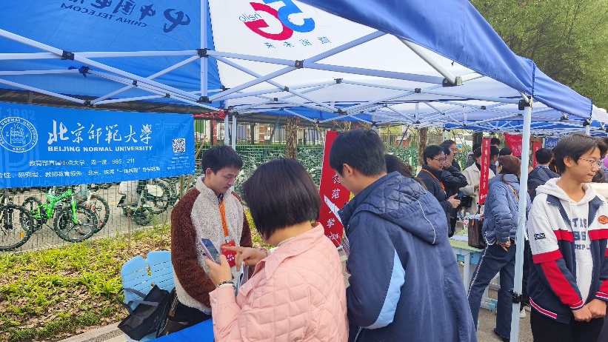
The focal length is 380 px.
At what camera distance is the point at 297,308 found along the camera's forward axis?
1089 millimetres

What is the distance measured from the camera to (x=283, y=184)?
125cm

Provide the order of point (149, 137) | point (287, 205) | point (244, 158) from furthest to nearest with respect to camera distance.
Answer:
point (244, 158)
point (149, 137)
point (287, 205)

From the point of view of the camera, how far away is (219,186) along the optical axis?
7.55ft

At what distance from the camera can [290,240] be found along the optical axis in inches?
47.7

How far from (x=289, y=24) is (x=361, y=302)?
89.0 inches

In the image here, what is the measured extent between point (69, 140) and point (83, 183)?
0.40m

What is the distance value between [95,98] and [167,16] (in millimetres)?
1415

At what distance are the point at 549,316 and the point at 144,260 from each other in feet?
8.81

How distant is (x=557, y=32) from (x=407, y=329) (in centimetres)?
1429

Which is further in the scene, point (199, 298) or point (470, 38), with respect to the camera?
point (199, 298)

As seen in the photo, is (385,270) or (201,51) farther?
(201,51)

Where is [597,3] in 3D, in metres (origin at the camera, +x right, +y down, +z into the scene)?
(8.92, -5.10, 11.59)

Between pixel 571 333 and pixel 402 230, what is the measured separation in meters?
1.73

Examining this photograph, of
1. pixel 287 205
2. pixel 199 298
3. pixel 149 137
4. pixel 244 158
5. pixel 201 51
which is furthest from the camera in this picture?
pixel 244 158

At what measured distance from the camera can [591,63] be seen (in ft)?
40.1

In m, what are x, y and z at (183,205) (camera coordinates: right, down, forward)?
(-0.71, 0.20, 2.23)

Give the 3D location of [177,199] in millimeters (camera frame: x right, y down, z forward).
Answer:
(-2409, 542, 7246)

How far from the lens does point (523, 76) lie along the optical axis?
8.41ft

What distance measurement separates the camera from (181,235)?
220 centimetres

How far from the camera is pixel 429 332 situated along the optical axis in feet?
4.50

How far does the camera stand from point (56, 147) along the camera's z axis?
128 inches
